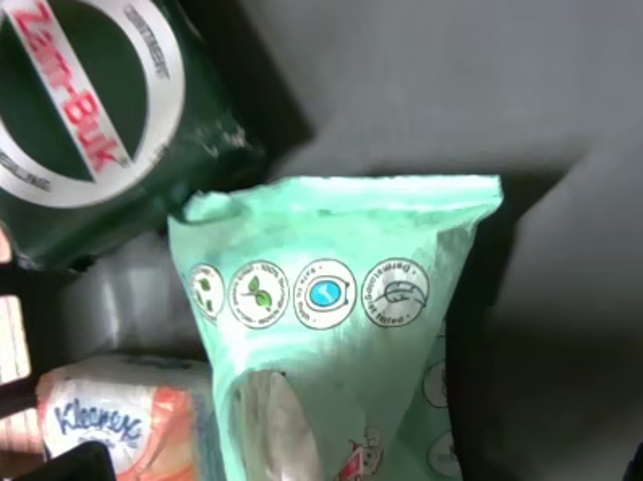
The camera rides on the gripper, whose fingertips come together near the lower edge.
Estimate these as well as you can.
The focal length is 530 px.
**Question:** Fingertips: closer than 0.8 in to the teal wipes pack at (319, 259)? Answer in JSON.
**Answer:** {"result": false}

